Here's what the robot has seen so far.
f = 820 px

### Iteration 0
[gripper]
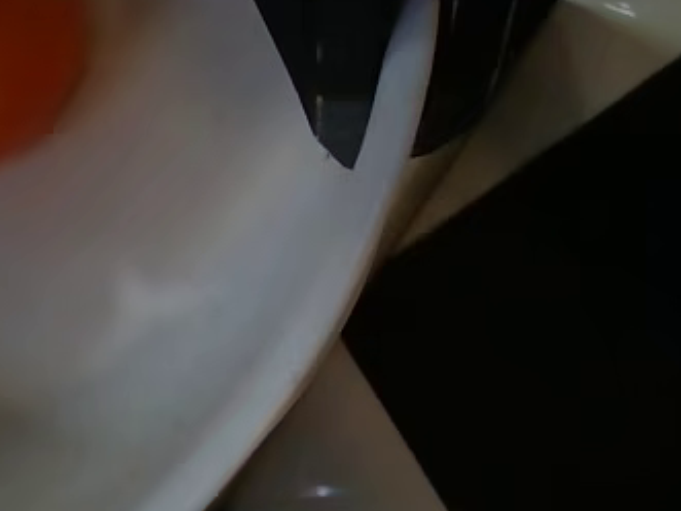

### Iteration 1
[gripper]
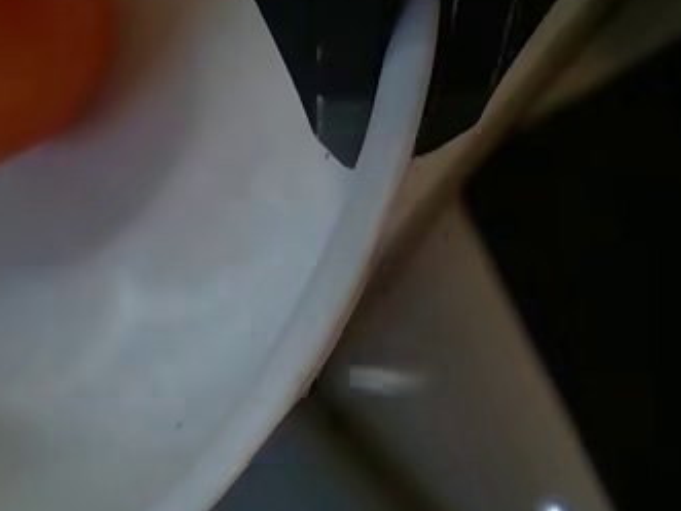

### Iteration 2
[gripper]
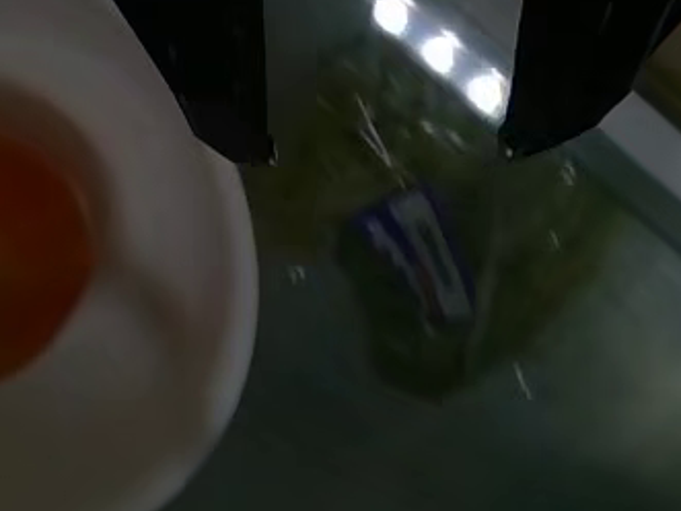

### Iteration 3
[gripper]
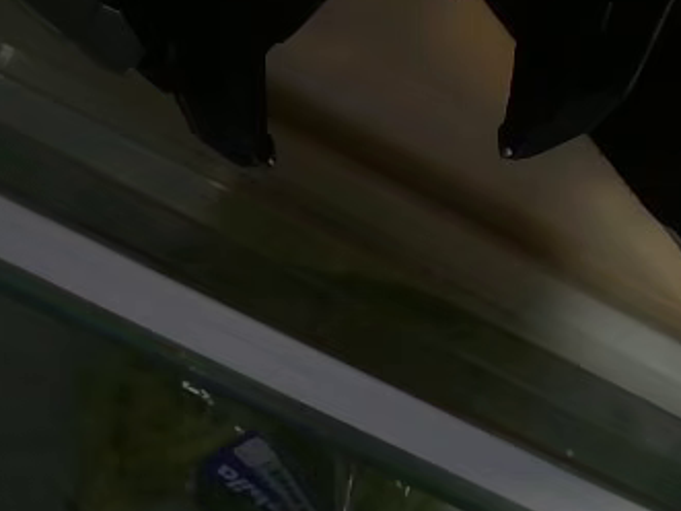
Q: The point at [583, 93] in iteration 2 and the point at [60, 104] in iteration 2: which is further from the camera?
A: Of the two, the point at [583, 93] in iteration 2 and the point at [60, 104] in iteration 2, the farther is the point at [60, 104] in iteration 2.
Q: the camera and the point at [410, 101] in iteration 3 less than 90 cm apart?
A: Yep
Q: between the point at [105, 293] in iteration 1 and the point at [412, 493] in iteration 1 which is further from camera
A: In terms of distance to the camera, between the point at [105, 293] in iteration 1 and the point at [412, 493] in iteration 1 the larger belongs to the point at [412, 493] in iteration 1.
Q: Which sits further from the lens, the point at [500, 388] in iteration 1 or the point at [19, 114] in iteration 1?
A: Of the point at [19, 114] in iteration 1 and the point at [500, 388] in iteration 1, the more remote from the camera is the point at [500, 388] in iteration 1.
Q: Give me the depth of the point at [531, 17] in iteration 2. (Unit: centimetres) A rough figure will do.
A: The range from the camera to the point at [531, 17] in iteration 2 is 9 cm.
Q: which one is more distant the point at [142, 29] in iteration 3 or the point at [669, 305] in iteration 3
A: Between the point at [142, 29] in iteration 3 and the point at [669, 305] in iteration 3, the greater distance from the camera belongs to the point at [669, 305] in iteration 3.
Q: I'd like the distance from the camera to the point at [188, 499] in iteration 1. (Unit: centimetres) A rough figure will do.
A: The camera is separated from the point at [188, 499] in iteration 1 by 8 cm.
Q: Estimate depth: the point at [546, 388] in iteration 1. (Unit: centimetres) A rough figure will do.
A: The camera sees the point at [546, 388] in iteration 1 at a depth of 69 cm.
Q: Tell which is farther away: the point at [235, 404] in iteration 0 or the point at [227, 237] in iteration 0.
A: Measured from the camera, the farther of the point at [235, 404] in iteration 0 and the point at [227, 237] in iteration 0 is the point at [227, 237] in iteration 0.
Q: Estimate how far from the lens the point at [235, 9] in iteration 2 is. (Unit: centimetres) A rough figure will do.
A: The estimated depth of the point at [235, 9] in iteration 2 from the camera is 8 cm.
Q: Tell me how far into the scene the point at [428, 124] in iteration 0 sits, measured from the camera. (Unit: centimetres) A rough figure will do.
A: Seen from the camera, the point at [428, 124] in iteration 0 lies at a depth of 8 cm.
